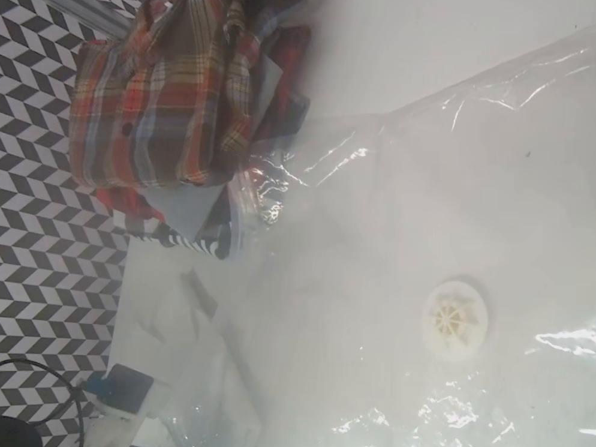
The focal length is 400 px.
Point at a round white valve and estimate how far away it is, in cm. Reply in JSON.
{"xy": [455, 317], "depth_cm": 29.1}
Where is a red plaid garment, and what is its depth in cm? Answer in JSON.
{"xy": [163, 95], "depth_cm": 38.3}
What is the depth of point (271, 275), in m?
0.41
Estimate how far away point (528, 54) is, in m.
0.29
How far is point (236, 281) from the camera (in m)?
0.44
